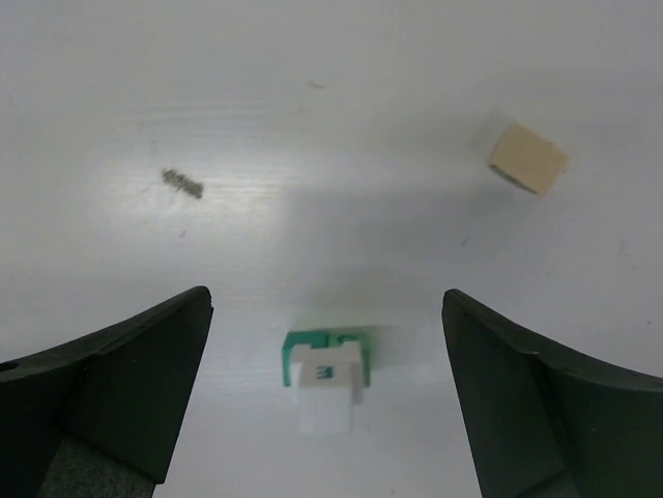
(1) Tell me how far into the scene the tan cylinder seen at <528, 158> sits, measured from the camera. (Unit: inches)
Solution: 10.3 in, roughly.
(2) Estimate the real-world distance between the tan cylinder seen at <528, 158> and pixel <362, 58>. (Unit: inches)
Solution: I'd say 5.1 in.
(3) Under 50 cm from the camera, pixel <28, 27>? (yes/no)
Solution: yes
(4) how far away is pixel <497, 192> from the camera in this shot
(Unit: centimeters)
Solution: Maybe 28.8 cm.
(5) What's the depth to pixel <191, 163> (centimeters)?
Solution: I'd say 28.3 cm.
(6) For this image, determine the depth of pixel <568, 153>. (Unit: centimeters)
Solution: About 28.3 cm.
